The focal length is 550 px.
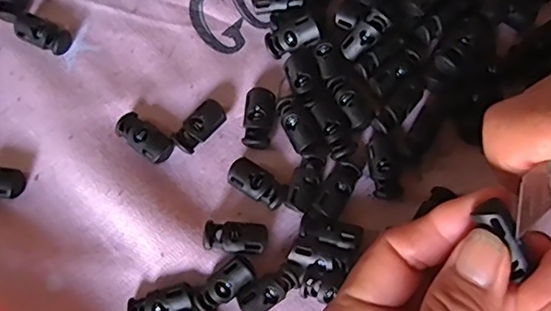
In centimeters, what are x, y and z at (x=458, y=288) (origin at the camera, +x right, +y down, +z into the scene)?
(6.0, 4.3, 17.8)

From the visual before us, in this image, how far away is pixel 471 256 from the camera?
179 mm

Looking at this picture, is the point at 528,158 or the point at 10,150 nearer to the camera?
the point at 528,158

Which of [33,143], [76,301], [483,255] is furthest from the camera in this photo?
[33,143]

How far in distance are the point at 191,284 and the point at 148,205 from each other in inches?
1.59

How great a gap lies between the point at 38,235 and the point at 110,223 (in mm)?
33

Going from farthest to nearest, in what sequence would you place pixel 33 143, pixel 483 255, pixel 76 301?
1. pixel 33 143
2. pixel 76 301
3. pixel 483 255

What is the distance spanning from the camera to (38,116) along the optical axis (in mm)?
271

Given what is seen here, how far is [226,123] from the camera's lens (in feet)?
0.874

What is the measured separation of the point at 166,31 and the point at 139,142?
0.063 meters

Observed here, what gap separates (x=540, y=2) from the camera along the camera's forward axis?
10.49 inches

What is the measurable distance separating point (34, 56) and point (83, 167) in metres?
0.068

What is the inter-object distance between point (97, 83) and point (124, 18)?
0.125 ft

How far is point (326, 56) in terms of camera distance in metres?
0.266

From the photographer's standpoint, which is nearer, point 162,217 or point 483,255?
point 483,255

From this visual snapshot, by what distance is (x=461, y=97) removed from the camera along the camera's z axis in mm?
255

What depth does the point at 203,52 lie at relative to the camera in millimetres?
277

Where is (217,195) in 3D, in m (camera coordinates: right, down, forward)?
(-0.027, 0.018, 0.255)

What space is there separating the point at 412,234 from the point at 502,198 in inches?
1.31

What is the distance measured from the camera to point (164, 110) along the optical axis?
10.58 inches

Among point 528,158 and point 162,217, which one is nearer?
point 528,158

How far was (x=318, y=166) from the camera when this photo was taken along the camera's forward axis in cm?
25.0

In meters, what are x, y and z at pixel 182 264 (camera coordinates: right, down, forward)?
(-0.041, 0.048, 0.242)
